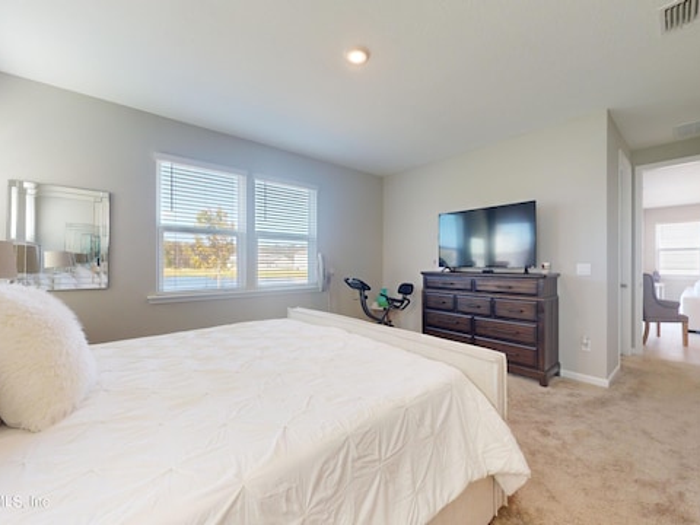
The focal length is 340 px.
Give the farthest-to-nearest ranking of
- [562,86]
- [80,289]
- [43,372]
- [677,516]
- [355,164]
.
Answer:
[355,164] → [80,289] → [562,86] → [677,516] → [43,372]

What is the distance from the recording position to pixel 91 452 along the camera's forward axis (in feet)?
3.04

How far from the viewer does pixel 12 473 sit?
856mm

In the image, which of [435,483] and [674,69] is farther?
[674,69]

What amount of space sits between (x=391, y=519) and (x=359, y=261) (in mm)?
4028

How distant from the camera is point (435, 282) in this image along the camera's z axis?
3907 millimetres

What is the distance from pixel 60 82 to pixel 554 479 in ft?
14.4

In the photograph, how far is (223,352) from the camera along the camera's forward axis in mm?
1863

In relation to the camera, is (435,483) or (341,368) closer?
(435,483)

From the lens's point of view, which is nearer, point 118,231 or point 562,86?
point 562,86

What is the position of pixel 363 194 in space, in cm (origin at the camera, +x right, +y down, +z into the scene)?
(25, -103, 505)

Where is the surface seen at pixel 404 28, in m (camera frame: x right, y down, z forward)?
(0.35, -1.42, 2.01)

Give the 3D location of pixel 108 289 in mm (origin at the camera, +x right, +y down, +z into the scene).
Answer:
(-2086, 234, 3162)

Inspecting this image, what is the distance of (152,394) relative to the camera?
1.31 metres

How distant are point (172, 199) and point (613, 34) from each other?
3809 millimetres

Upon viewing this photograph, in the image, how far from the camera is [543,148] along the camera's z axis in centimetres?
331

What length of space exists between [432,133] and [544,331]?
2.31 m

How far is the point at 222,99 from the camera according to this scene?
9.89ft

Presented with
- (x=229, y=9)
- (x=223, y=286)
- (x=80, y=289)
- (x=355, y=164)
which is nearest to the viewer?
(x=229, y=9)

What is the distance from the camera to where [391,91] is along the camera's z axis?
108 inches

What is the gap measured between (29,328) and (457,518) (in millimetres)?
1574

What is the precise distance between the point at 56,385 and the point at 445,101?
304cm

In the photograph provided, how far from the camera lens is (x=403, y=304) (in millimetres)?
4626
